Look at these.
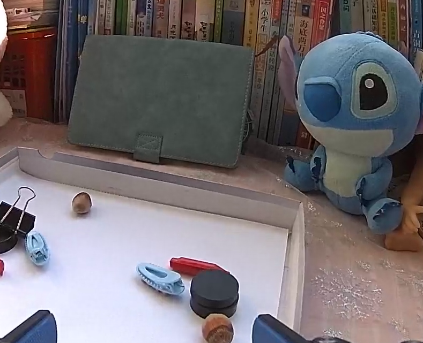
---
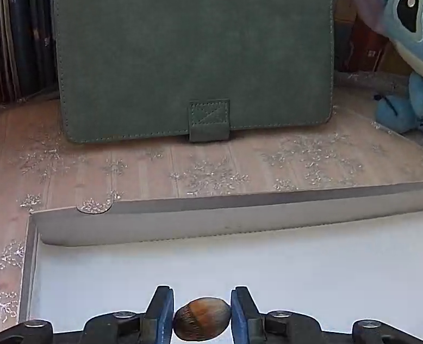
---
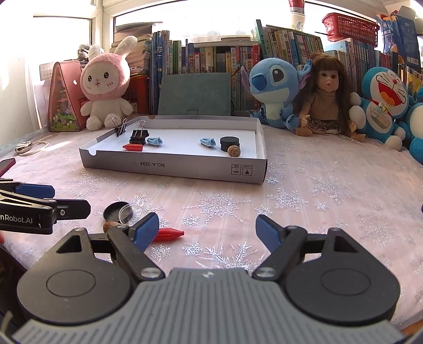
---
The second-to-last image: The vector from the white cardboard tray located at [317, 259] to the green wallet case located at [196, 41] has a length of 169 mm.
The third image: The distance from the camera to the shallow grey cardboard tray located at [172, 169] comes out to 260 mm.
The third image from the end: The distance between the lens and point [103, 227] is 333 mm.
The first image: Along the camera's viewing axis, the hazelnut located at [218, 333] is 229 mm out.
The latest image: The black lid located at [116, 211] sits 194 mm from the camera.
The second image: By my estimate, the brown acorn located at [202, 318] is 130 mm from the camera.
